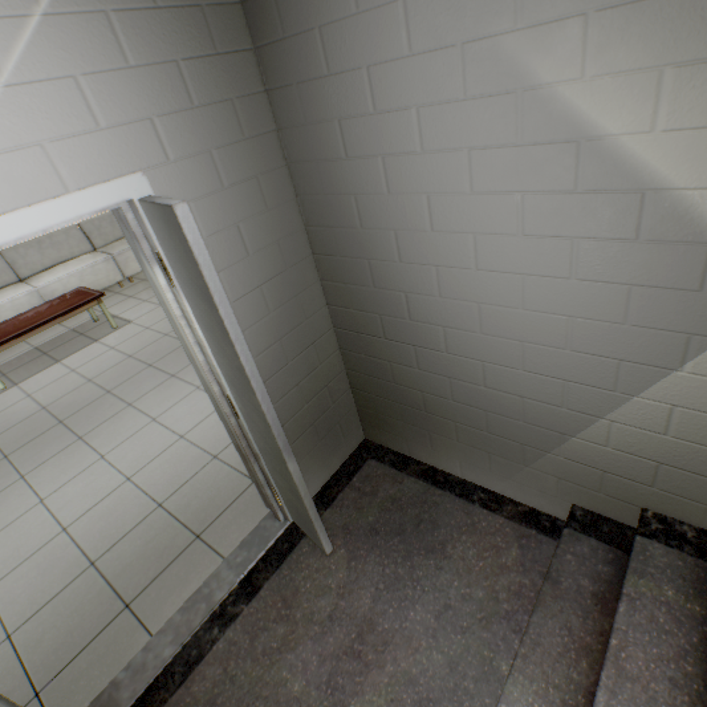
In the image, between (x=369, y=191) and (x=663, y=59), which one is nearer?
(x=663, y=59)

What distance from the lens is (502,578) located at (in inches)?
87.4

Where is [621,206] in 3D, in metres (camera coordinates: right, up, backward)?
(0.88, 0.49, -1.35)

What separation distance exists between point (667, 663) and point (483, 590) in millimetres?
821

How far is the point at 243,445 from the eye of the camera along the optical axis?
2427mm

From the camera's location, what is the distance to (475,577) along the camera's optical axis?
7.40 ft

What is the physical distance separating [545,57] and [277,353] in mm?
1776

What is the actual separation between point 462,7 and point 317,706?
2823 mm

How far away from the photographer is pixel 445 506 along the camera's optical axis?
8.66 feet

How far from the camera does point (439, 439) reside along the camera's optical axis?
8.82 feet

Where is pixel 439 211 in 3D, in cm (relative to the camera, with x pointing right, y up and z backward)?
(37, 61, -178)

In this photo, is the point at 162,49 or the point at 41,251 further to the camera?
the point at 41,251

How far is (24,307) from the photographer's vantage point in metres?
6.51

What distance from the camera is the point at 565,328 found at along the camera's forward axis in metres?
1.72

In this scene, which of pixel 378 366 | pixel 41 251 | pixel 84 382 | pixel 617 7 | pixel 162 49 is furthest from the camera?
pixel 41 251

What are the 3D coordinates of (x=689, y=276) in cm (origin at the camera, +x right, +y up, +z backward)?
(110, 25, -135)

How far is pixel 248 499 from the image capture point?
3037 mm

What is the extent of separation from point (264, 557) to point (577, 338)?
2160 mm

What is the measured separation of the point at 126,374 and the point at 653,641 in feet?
16.5

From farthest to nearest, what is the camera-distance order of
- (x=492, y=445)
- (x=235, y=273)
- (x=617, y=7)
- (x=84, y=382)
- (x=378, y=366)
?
(x=84, y=382) > (x=378, y=366) > (x=492, y=445) > (x=235, y=273) > (x=617, y=7)

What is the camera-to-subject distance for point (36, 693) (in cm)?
231

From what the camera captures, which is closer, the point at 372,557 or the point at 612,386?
the point at 612,386

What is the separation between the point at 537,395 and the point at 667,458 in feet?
1.85
